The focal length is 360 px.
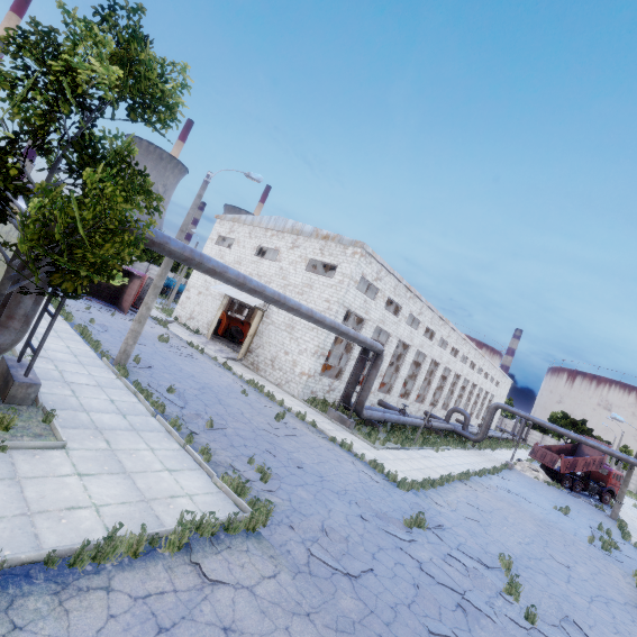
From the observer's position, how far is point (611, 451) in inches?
1159

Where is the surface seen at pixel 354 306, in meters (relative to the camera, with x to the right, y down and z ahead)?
(2.62, -0.90, 25.79)

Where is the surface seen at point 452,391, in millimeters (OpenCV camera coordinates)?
(18237, 9894, 48959)

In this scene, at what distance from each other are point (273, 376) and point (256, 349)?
9.61 feet

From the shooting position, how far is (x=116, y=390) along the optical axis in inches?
488

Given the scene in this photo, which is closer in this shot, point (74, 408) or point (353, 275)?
point (74, 408)

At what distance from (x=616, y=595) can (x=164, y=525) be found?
1661 cm

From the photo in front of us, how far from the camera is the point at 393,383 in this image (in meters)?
34.3

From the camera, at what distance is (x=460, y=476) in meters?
20.6

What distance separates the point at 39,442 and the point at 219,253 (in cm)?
2838

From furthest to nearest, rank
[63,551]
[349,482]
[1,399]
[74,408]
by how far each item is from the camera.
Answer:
[349,482]
[74,408]
[1,399]
[63,551]

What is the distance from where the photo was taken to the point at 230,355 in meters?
28.0

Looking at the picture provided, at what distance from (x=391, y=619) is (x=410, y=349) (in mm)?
28546

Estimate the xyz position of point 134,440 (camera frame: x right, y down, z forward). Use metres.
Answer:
(-4.82, 3.20, 9.63)

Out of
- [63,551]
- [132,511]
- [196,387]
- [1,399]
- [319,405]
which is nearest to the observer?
[63,551]

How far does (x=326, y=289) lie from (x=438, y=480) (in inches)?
535

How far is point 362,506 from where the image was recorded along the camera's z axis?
11634 millimetres

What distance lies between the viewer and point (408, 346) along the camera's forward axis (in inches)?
1355

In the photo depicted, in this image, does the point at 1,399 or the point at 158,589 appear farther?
the point at 1,399

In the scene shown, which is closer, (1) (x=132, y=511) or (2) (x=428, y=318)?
(1) (x=132, y=511)

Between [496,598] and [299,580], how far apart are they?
606 cm

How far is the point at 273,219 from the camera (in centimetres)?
3063

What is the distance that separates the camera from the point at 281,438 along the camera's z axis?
48.4ft
